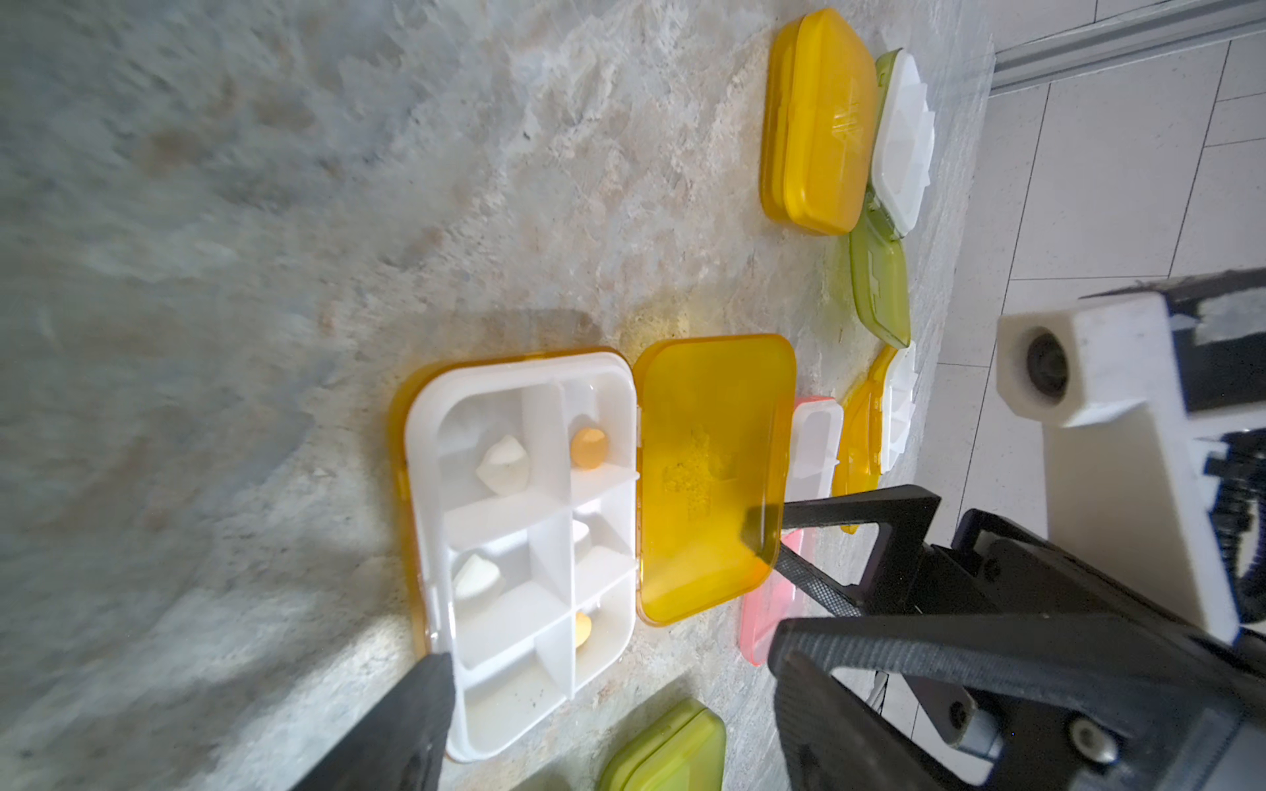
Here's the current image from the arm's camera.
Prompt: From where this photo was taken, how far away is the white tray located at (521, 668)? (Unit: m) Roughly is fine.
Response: 0.13 m.

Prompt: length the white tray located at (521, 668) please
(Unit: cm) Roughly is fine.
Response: 10 cm.

